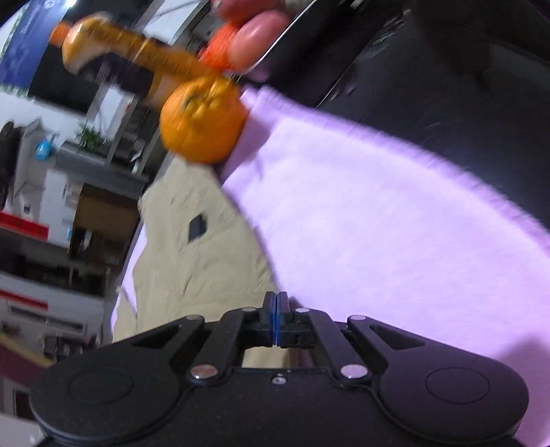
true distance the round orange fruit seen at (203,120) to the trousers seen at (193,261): 5.4 inches
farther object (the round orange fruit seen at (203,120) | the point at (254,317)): the round orange fruit seen at (203,120)
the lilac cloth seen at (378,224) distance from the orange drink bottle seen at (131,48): 13.0 inches
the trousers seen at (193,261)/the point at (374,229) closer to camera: the point at (374,229)
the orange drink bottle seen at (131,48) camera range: 8.1 inches
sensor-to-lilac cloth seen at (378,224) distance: 4.8 inches
